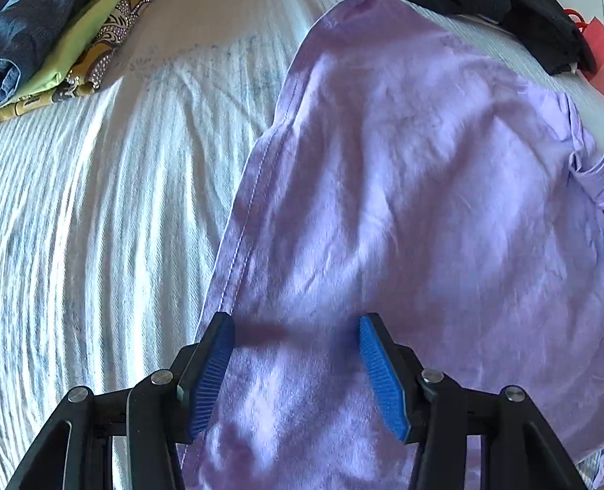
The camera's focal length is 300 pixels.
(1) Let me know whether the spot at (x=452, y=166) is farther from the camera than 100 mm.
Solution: yes
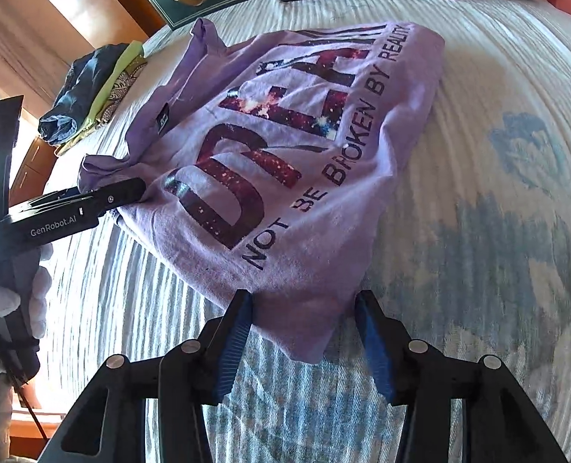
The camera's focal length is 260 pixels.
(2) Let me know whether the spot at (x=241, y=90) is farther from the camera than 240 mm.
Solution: no
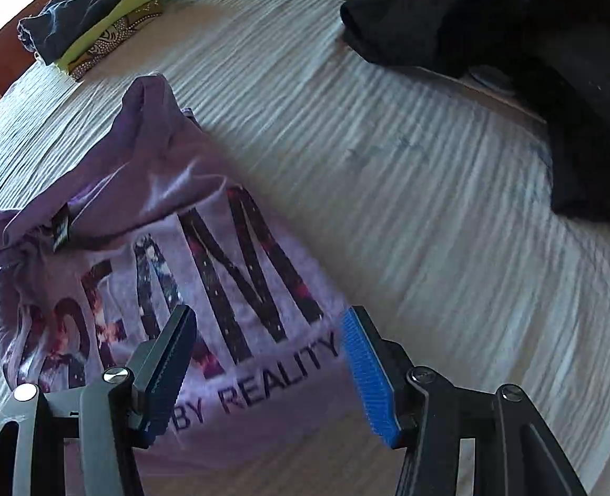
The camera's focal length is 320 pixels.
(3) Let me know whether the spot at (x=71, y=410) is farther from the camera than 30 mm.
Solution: yes
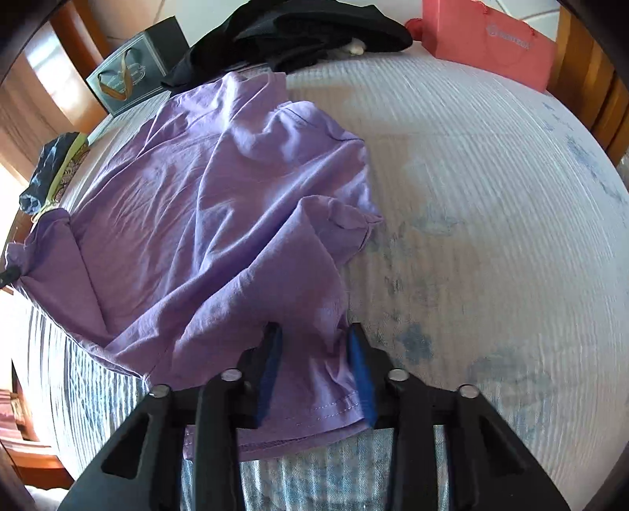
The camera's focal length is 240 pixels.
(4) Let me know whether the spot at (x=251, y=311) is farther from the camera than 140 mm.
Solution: no
